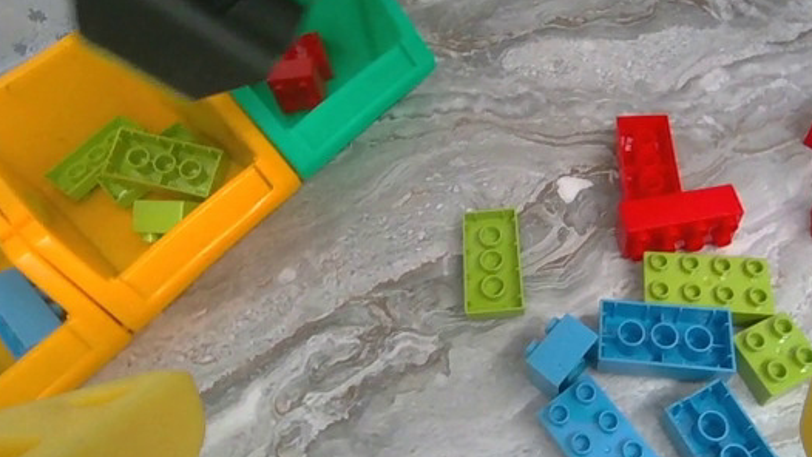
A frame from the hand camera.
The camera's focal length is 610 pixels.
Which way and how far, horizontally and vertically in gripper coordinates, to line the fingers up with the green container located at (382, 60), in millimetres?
left: 75 millimetres, then down: 29 millimetres
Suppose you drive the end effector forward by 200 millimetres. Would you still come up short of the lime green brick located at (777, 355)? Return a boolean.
false
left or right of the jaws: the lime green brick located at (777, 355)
right
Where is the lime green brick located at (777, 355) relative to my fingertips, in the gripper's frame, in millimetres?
right: 134 millimetres, then down: 128 millimetres, then forward: 155 millimetres
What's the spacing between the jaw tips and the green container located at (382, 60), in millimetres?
around 327 millimetres
